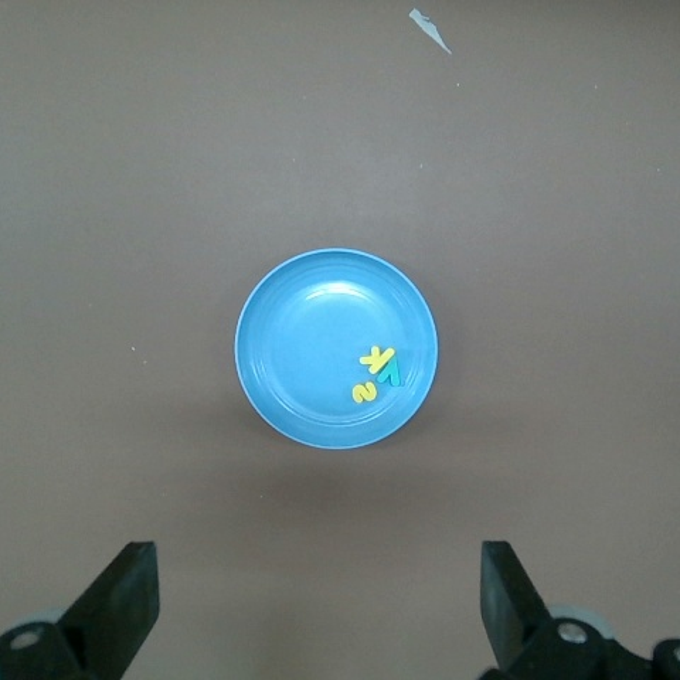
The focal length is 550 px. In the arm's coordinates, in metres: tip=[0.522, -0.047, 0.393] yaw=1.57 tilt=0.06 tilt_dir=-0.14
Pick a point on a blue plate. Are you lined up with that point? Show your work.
Blue plate: pixel (337, 347)
Going straight down, the gripper lands at: (348, 352)
Offset right in the image ~ -0.011 m
Offset up in the image ~ 0.004 m
Image right, in the arm's axes = (cos(yaw), sin(yaw)) = (cos(1.57), sin(1.57)) = (0.001, 1.000)
Image up, in the arm's axes = (-sin(yaw), cos(yaw)) = (-1.000, 0.001)
Move = offset right * image right + offset up * image up = -0.011 * (0.001, 1.000) + 0.004 * (-1.000, 0.001) = (-0.004, -0.011) m
New position = tip + move = (0.522, -0.047) + (-0.004, -0.011) = (0.518, -0.058) m
Length of the move = sqrt((-0.004)**2 + (-0.011)**2) = 0.012 m
Lined up (within 0.02 m)? 0.012 < 0.02, so yes
